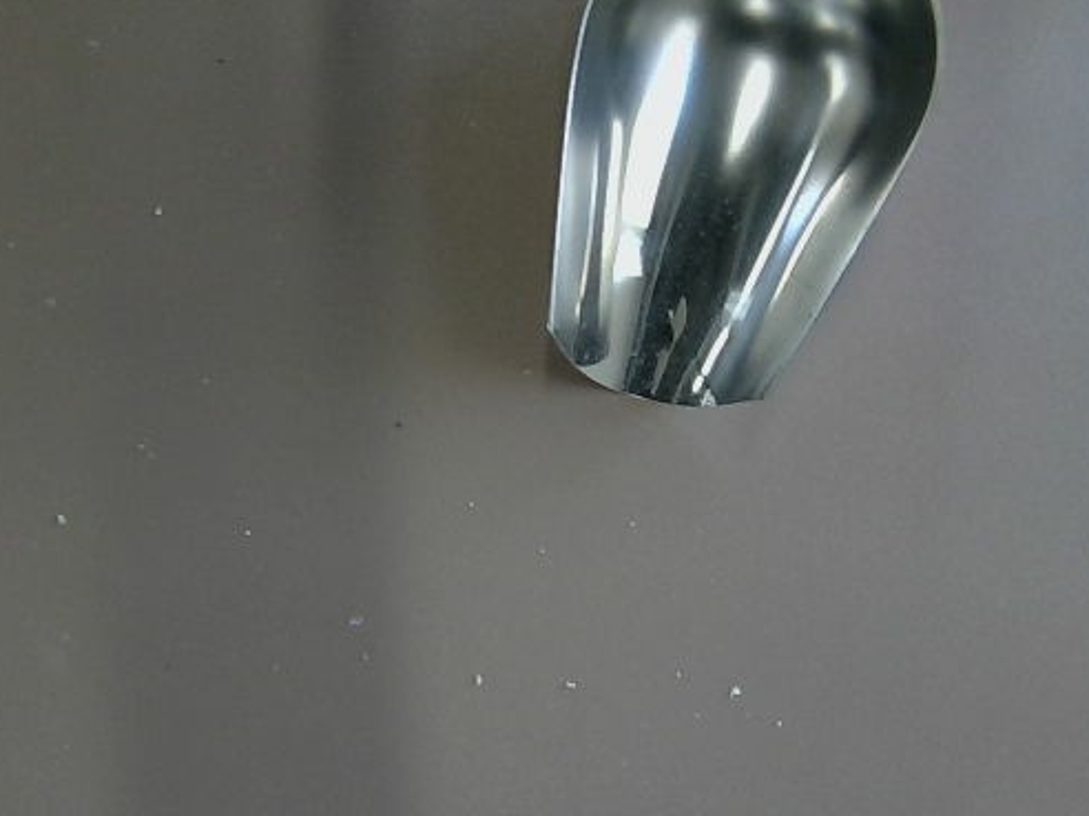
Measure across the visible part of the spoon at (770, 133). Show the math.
Real size ~ 9.7 cm
Edge pixels: (568, 100), (907, 156)
Size in the image = sqrt((907 - 568)**2 + (156 - 100)**2) = 344 px
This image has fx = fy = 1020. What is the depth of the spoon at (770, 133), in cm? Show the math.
Distance = focal length * real size / size in the image = 1020 * 9.7 / 344 = 28.8 cm
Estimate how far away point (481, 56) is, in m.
0.31
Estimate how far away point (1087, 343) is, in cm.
31.9
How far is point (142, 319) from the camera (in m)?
0.31
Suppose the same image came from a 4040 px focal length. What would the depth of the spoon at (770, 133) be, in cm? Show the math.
Distance = focal length * real size / size in the image = 4040 * 9.7 / 344 = 113.9 cm
